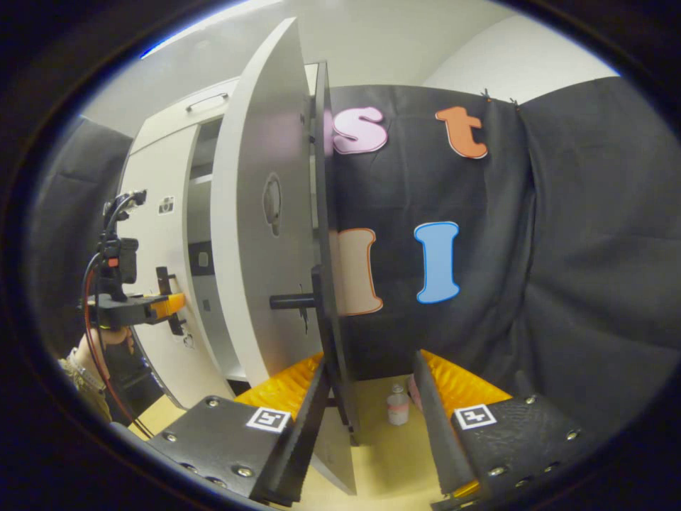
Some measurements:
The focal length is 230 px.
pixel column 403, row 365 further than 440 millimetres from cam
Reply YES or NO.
YES
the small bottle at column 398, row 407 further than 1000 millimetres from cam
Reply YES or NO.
NO
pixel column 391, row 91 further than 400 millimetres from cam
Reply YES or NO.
YES
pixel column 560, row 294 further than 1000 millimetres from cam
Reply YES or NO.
NO
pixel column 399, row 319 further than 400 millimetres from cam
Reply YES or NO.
YES
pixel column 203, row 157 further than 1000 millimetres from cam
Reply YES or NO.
NO
